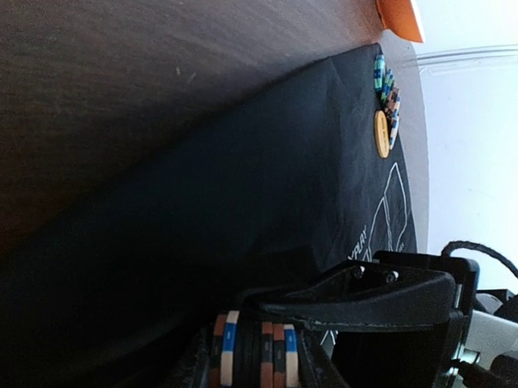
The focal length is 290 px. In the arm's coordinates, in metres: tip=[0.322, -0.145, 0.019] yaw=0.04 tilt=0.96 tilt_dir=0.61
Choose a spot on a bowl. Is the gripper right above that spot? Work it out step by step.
Bowl: at (396, 3)
Spot straight below the gripper: (229, 328)
Offset right in the image ≈ 0.285 m
Offset up in the image ≈ 0.311 m
Image right, in the arm's axes = (cos(yaw), sin(yaw)) = (cos(0.04), sin(0.04)) = (0.999, 0.040)
Image up, in the arm's axes = (-sin(yaw), cos(yaw)) = (-0.040, 0.999)
Move = offset right * image right + offset up * image up = 0.285 * (0.999, 0.040) + 0.311 * (-0.040, 0.999) = (0.272, 0.322) m
Goal = tip + move = (0.322, -0.145) + (0.272, 0.322) = (0.594, 0.177) m
Distance to move = sqrt(0.272^2 + 0.322^2) = 0.422 m
Lined up (within 0.02 m)? 0.422 >= 0.02, so no
